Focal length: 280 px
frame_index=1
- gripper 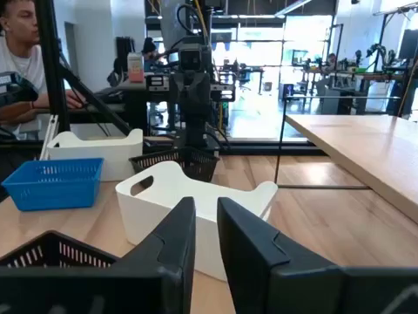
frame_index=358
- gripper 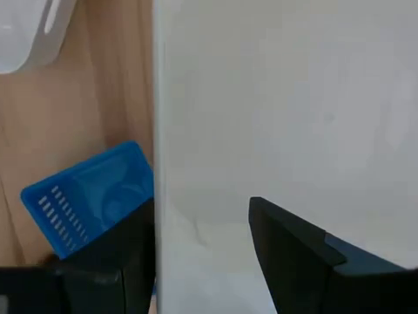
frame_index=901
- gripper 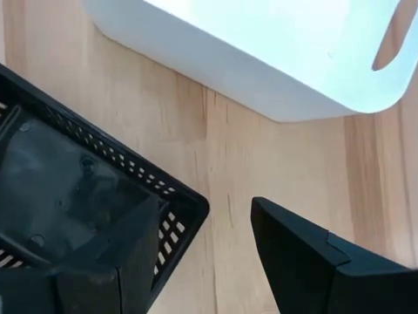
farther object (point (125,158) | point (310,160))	point (310,160)
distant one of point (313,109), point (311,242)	point (313,109)
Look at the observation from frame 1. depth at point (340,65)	3657 millimetres
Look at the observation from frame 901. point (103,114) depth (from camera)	197 millimetres
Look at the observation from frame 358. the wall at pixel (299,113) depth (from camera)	187 millimetres
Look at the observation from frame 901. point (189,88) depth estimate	211 millimetres
